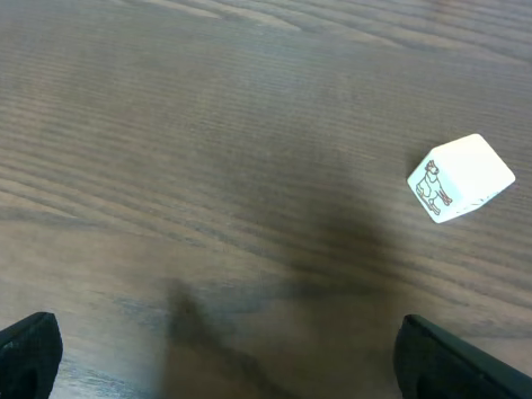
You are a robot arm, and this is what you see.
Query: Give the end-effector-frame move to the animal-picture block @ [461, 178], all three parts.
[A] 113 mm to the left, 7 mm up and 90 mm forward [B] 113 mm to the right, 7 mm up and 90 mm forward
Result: [B]
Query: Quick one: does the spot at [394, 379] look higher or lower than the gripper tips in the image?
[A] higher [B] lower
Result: [B]
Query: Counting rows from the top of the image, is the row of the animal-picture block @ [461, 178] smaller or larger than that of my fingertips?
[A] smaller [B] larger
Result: [A]
